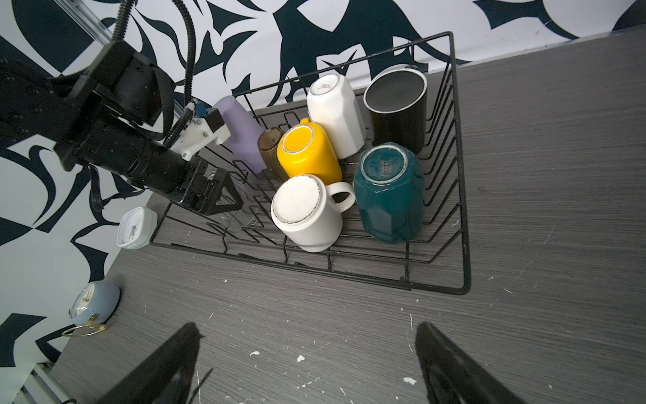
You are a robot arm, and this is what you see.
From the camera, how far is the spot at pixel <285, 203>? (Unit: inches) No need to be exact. 12 inches
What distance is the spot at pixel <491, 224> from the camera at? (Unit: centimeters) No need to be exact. 29 centimeters
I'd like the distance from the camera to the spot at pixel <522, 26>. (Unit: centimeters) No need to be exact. 39 centimeters
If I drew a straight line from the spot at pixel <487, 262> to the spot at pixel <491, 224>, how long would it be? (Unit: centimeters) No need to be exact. 5 centimeters
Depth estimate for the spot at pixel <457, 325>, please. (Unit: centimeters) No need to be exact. 26 centimeters
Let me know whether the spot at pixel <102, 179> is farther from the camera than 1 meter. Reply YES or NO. NO
